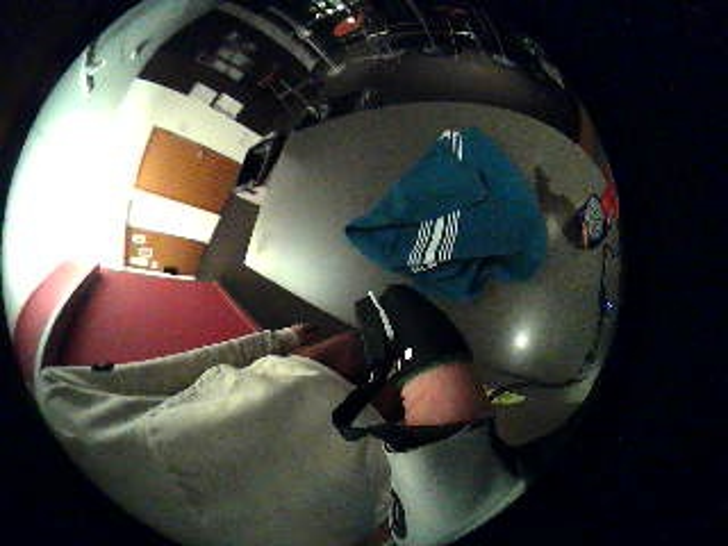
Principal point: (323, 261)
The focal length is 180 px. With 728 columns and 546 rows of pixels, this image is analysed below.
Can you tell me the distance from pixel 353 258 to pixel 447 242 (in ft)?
0.68

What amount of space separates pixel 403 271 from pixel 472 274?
12.5 centimetres

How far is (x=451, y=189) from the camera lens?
11.20 inches

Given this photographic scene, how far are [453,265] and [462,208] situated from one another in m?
0.11

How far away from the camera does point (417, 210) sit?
322 mm

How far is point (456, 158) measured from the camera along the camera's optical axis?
0.28 meters

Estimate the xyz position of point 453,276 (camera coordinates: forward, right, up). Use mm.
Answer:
(261, 226, -27)

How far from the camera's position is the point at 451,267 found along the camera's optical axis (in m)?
0.27

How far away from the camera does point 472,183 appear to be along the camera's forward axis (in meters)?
0.26

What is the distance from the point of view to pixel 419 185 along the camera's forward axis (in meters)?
0.33

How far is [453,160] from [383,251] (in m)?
0.26

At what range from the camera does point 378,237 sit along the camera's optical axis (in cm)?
36.9

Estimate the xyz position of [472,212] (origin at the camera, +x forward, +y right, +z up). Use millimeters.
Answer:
(253, 271, 88)

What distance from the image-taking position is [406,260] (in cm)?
32.2

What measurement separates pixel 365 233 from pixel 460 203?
210 millimetres

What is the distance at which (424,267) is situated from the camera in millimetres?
297

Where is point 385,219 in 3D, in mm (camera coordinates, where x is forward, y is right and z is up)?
(364, 135, 90)
